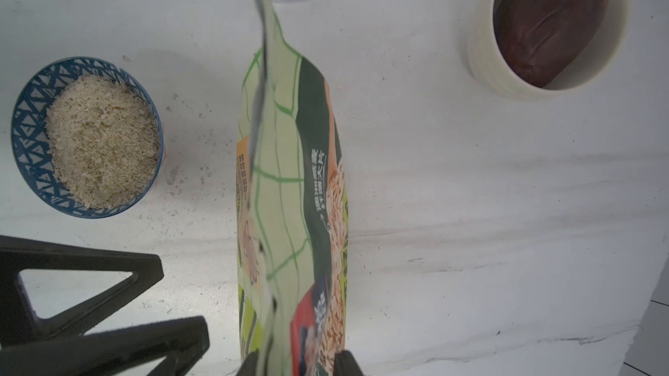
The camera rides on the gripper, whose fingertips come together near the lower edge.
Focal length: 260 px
If the end effector wanted to touch the bowl at column 29, row 141, how should it shift along each of its own axes (inches)? A rough figure will do. Use a full sentence.
Shift 9 inches to the left, 2 inches up and 6 inches forward.
